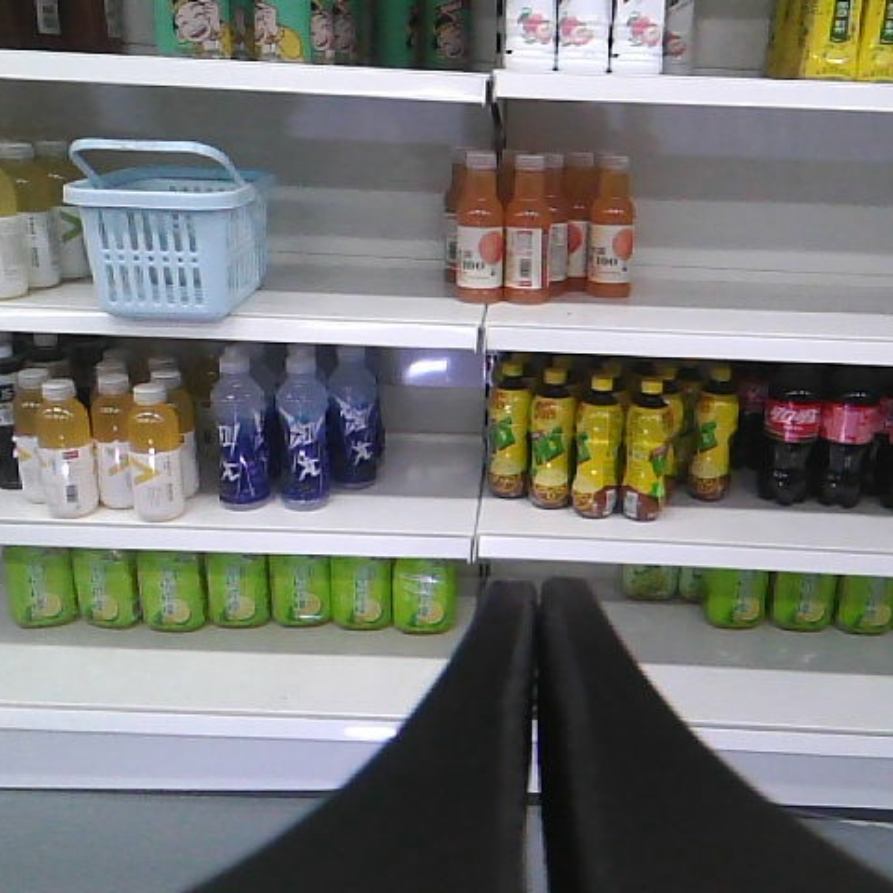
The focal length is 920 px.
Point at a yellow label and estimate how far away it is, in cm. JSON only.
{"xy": [886, 32], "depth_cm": 111.8}
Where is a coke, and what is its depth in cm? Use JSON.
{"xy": [791, 408], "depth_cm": 133.8}
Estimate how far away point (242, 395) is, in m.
1.27
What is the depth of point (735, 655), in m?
1.28
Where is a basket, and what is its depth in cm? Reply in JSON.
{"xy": [175, 237], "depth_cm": 107.3}
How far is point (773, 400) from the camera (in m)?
1.35
